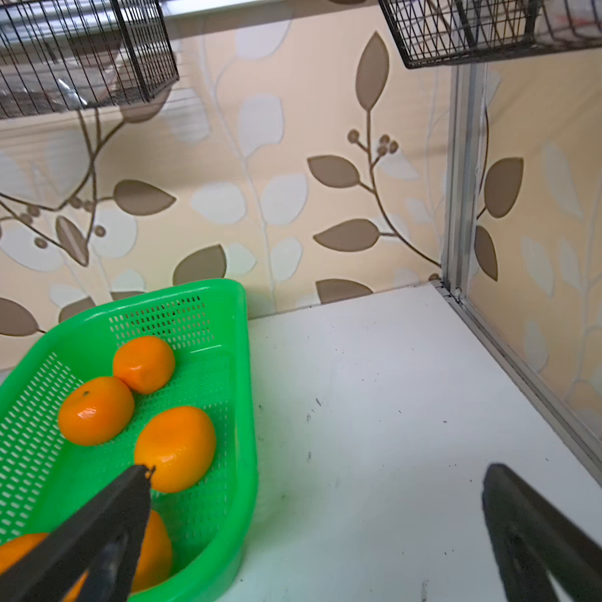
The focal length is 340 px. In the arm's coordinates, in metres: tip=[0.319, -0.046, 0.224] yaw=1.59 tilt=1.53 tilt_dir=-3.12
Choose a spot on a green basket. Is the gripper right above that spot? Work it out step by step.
Green basket: at (11, 479)
Where the gripper would land: below the picture
Offset right in the picture ≈ -0.327 m
Offset up in the picture ≈ 0.148 m
Picture right, in the arm's axes = (cos(yaw), sin(yaw)) = (cos(1.59), sin(1.59)) = (-0.019, 1.000)
Picture up, in the arm's axes = (-sin(yaw), cos(yaw)) = (-1.000, -0.019)
Move = offset right × picture right + offset up × picture up = -0.327 × (-0.019, 1.000) + 0.148 × (-1.000, -0.019) = (-0.142, -0.330) m
Target = tip + move = (0.319, -0.046) + (-0.142, -0.330) = (0.177, -0.376) m
Length of the move = √((-0.142)² + (-0.330)²) = 0.359 m
Lined up (within 0.02 m)? 0.359 ≥ 0.02, so no
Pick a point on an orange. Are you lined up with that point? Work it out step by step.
Orange: at (175, 442)
Where the gripper would land: below the picture
Offset right in the picture ≈ -0.163 m
Offset up in the picture ≈ 0.163 m
Picture right, in the arm's axes = (cos(yaw), sin(yaw)) = (cos(1.59), sin(1.59)) = (-0.019, 1.000)
Picture up, in the arm's axes = (-sin(yaw), cos(yaw)) = (-1.000, -0.019)
Move = offset right × picture right + offset up × picture up = -0.163 × (-0.019, 1.000) + 0.163 × (-1.000, -0.019) = (-0.160, -0.166) m
Target = tip + move = (0.319, -0.046) + (-0.160, -0.166) = (0.159, -0.212) m
Length of the move = √((-0.160)² + (-0.166)²) = 0.231 m
Lined up (within 0.02 m)? 0.231 ≥ 0.02, so no
